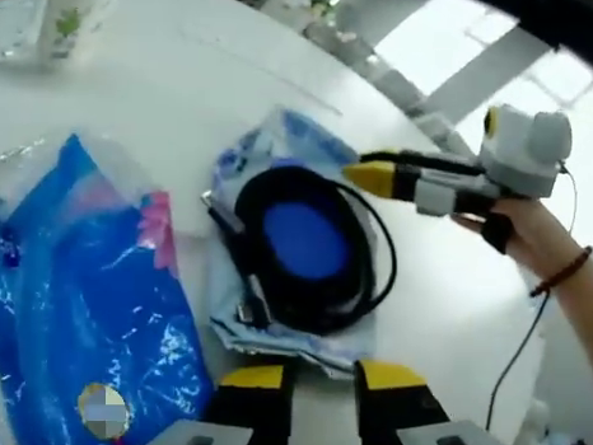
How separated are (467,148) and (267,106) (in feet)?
8.453

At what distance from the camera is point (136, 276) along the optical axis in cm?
8.3

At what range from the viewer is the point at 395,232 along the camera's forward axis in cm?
27.5

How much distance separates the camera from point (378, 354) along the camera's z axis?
0.155m

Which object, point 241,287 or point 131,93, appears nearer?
point 241,287

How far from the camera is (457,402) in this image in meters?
0.172

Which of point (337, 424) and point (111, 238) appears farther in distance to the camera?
point (337, 424)

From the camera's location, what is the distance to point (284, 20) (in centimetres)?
225.8

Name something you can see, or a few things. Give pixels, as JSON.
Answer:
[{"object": "dark beaded bracelet", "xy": [561, 275]}]

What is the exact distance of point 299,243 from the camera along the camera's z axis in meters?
0.148

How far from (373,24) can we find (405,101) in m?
2.977

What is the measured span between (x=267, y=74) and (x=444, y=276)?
13.97 inches

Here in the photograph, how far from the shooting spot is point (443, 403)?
160mm

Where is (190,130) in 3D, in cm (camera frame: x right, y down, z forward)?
(-7.5, -6.5, 17.2)

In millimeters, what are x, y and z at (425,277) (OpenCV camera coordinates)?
(138, 58, 262)

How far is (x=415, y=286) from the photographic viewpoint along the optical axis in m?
0.237

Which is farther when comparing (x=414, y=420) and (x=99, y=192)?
(x=99, y=192)

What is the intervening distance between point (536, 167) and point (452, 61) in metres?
3.450
